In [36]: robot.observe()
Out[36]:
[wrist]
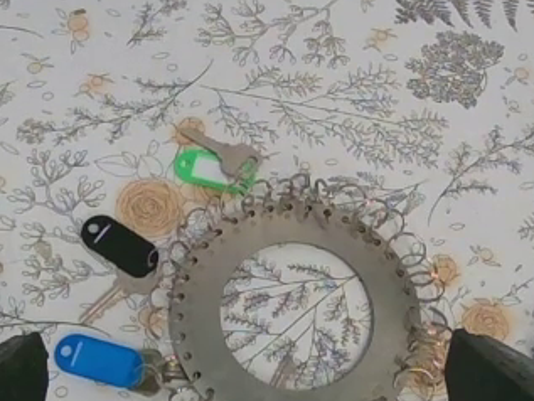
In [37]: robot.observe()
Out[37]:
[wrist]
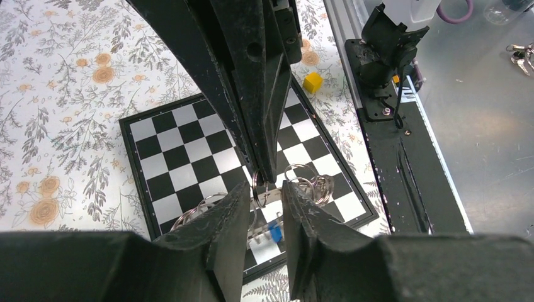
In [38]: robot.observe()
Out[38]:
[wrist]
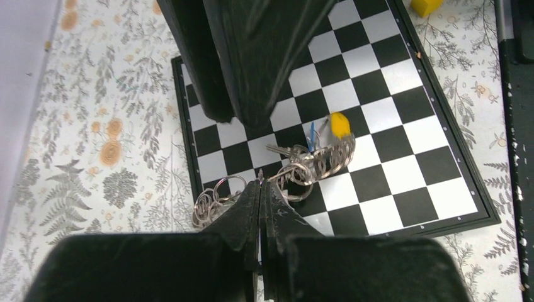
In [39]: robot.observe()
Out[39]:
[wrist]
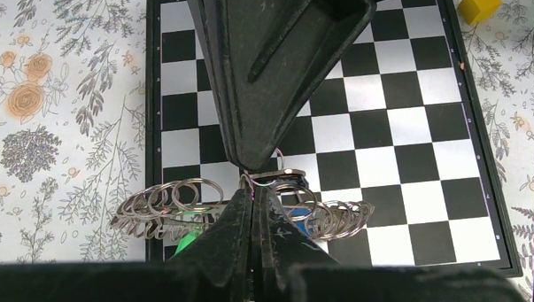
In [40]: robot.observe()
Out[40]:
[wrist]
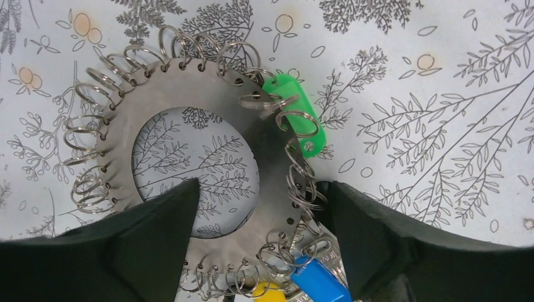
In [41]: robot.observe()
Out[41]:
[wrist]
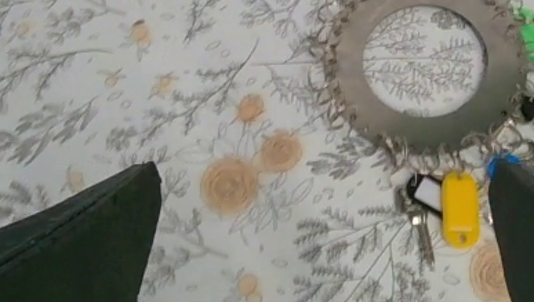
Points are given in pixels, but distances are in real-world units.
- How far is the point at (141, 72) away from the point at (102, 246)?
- 13.3 in
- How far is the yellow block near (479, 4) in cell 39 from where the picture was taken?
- 15.0 in
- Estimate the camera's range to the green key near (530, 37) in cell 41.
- 15.4 in
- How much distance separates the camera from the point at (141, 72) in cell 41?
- 17.4 in
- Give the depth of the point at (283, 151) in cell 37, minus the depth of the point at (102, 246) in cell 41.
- 12.7 in
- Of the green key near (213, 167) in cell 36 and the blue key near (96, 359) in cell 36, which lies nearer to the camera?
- The blue key
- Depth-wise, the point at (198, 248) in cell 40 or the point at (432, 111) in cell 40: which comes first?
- The point at (432, 111) in cell 40
